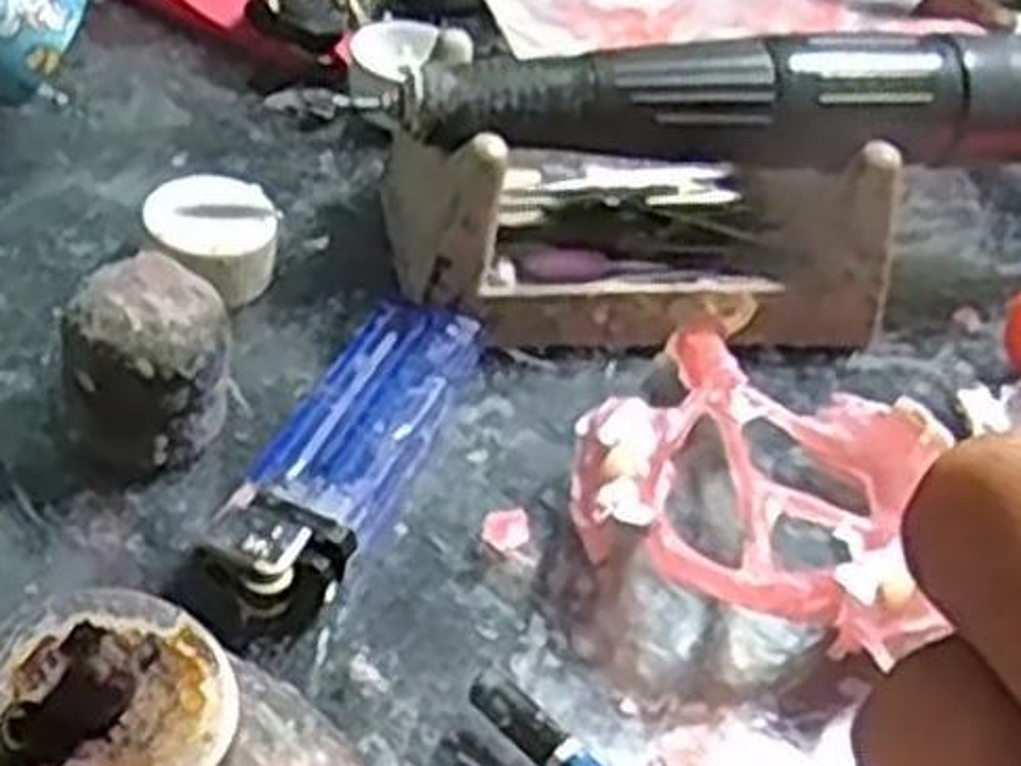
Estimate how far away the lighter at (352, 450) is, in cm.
29.0
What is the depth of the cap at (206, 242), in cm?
32.9
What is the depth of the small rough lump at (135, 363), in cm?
29.0
